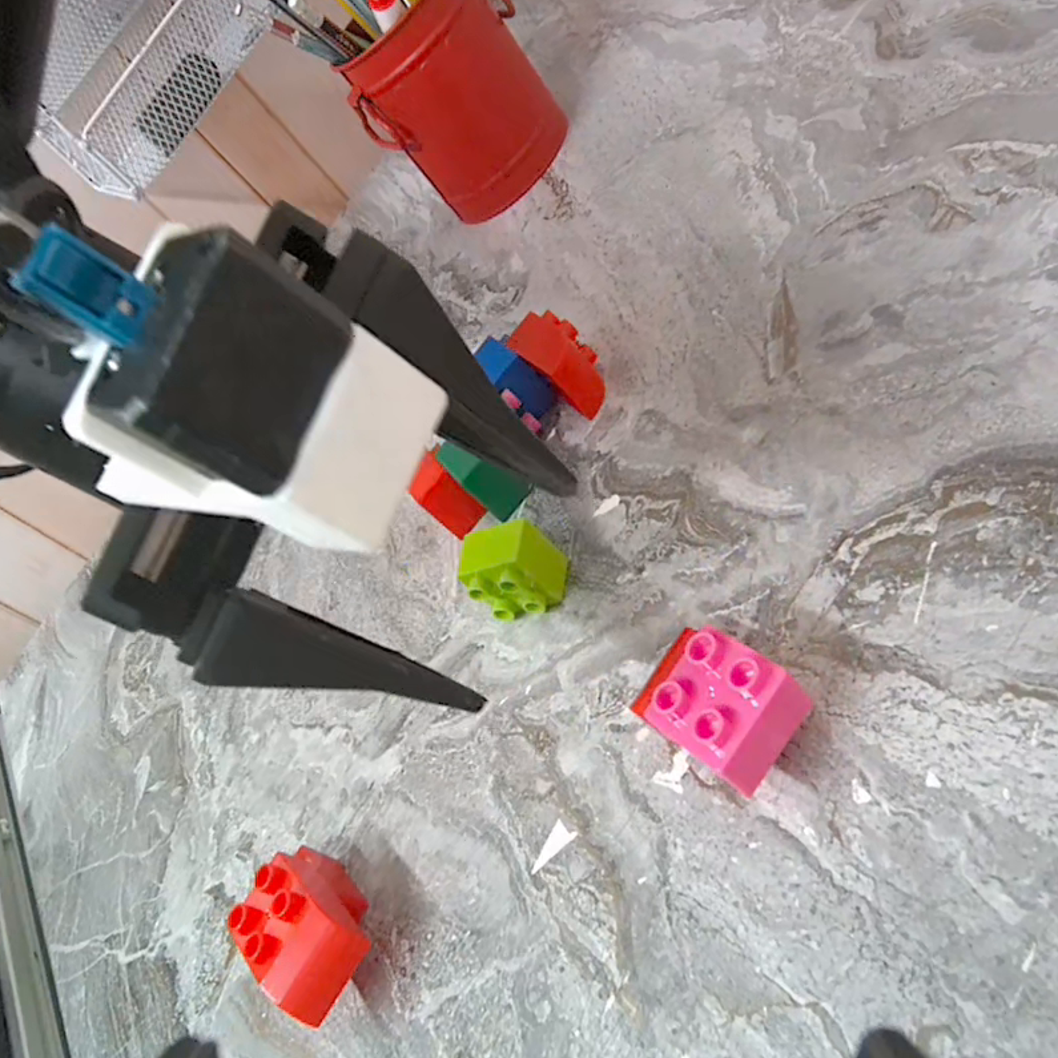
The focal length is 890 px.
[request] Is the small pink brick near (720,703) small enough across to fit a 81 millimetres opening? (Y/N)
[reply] Y.
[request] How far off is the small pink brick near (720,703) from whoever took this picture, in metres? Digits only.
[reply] 0.248
